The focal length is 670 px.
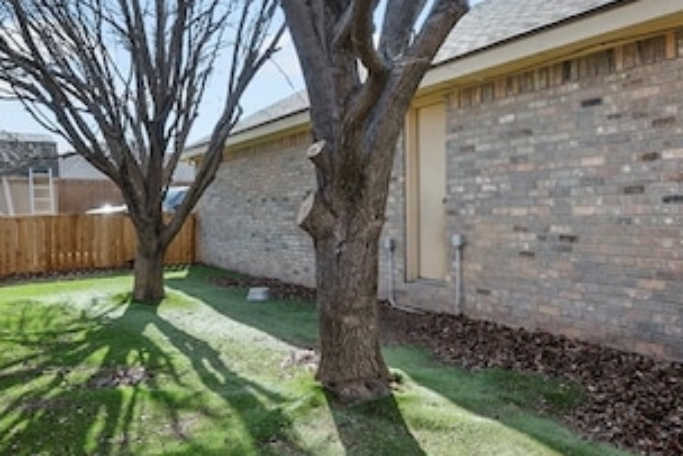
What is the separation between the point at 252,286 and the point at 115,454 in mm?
7912

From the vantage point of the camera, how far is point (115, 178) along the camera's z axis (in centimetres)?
1001

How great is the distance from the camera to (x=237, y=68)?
395 inches

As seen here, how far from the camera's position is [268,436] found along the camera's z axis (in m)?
4.07

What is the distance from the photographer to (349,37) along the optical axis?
404 cm

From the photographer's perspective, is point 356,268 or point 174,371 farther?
point 174,371

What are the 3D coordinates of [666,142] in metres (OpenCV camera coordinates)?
(2.70, -0.71, 5.40)

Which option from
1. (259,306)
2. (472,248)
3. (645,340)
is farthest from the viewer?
(259,306)

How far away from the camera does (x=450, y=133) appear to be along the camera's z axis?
7.94 metres

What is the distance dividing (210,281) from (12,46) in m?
5.37

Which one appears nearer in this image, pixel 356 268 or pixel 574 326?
pixel 356 268

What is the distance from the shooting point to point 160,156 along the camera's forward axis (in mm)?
10146

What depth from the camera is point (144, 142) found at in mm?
10298

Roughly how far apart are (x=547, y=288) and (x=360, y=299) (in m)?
2.71

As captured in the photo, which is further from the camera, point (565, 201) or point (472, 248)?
point (472, 248)

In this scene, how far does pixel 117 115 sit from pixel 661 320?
7.50 metres

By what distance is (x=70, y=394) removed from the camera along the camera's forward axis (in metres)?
5.15

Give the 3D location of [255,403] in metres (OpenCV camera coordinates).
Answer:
(-0.59, 1.22, 4.74)

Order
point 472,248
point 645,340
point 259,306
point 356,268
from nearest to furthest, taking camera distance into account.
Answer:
1. point 356,268
2. point 645,340
3. point 472,248
4. point 259,306

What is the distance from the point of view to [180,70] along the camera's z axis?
9881mm

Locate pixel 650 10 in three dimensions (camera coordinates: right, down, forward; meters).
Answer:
(2.41, -1.70, 5.07)

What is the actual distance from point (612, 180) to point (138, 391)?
14.2 feet

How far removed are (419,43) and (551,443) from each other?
2.56m
